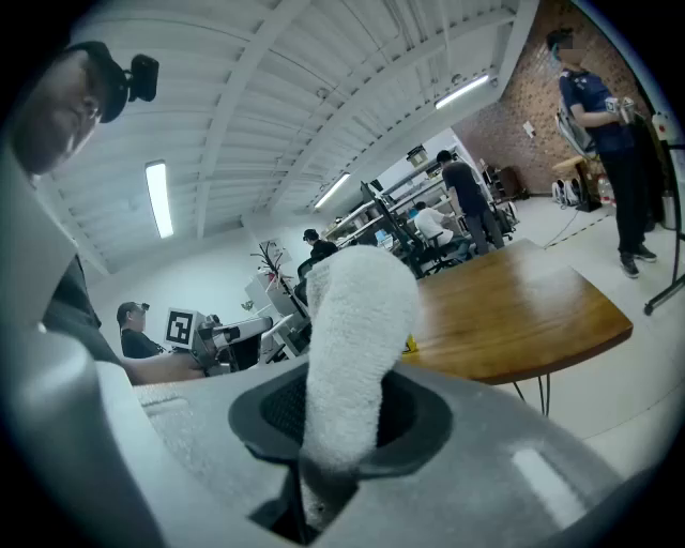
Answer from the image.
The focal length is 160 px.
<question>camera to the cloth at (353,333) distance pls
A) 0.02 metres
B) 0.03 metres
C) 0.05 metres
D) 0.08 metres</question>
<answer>D</answer>
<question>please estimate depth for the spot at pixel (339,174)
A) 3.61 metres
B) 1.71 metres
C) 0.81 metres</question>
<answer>A</answer>
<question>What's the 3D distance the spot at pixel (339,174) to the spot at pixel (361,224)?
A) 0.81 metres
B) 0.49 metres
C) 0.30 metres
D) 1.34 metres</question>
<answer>D</answer>
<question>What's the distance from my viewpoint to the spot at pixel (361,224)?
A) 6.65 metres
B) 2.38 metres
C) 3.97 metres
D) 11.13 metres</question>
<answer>C</answer>
